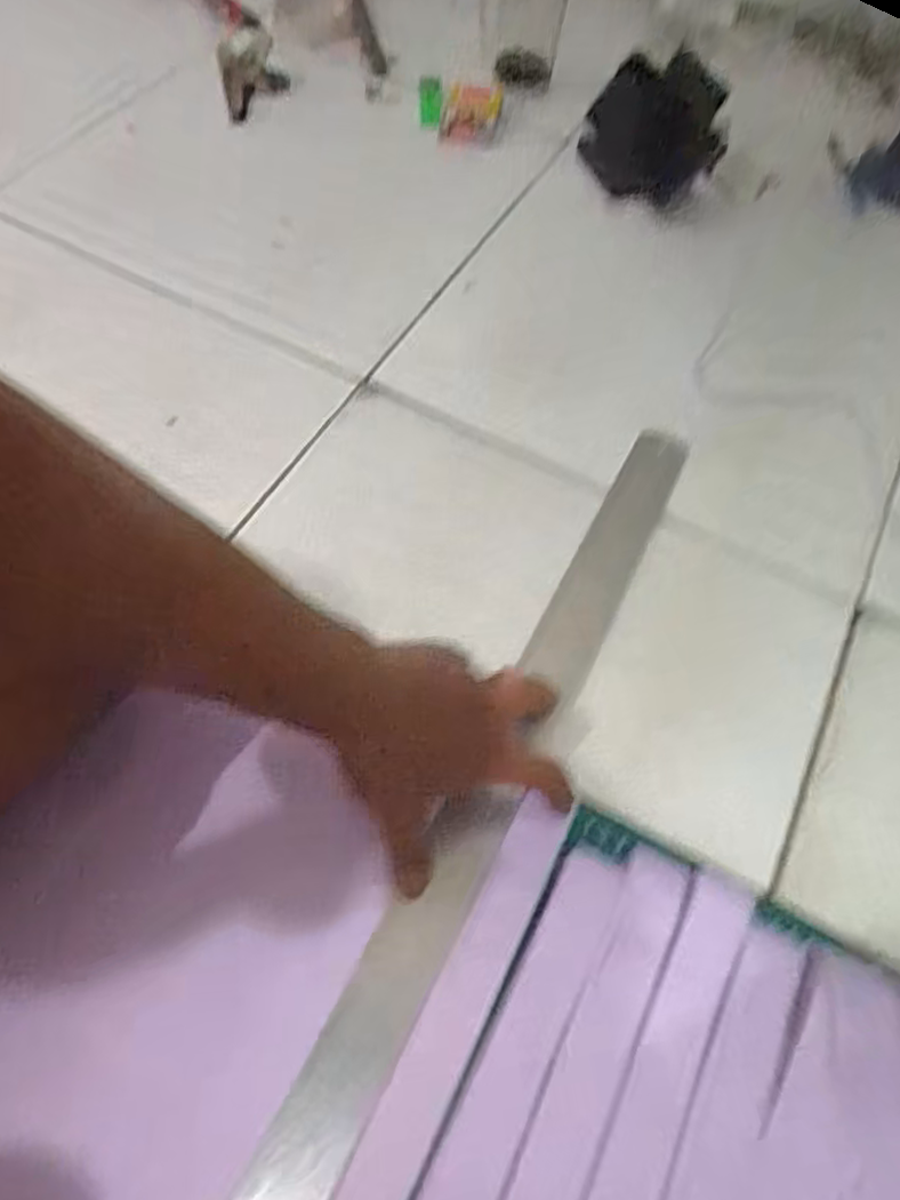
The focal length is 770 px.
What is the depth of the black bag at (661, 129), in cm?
71.5
